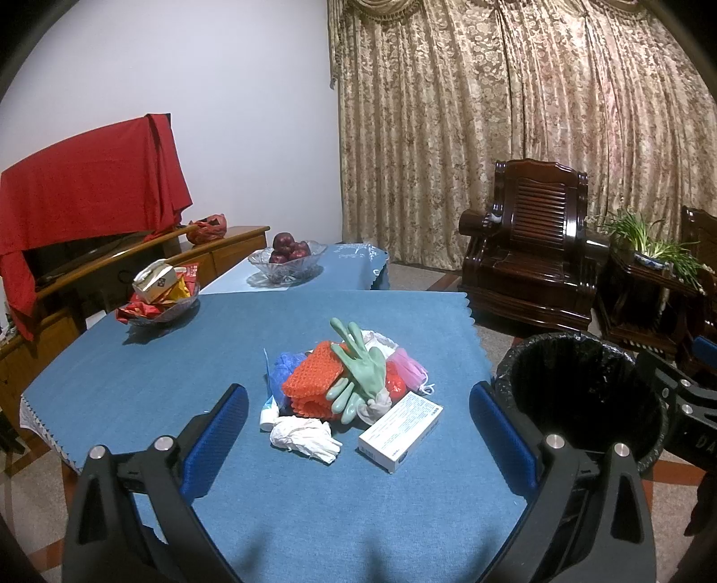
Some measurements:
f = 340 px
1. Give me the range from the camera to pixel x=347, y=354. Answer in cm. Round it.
I'd estimate 31 cm.
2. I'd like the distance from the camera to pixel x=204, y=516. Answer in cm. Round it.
Roughly 22 cm from the viewpoint.
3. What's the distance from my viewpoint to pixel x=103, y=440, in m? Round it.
Estimated at 0.27 m.
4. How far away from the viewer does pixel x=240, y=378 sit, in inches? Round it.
It's 15 in away.
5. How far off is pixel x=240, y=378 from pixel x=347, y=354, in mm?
Somewhere around 157 mm.
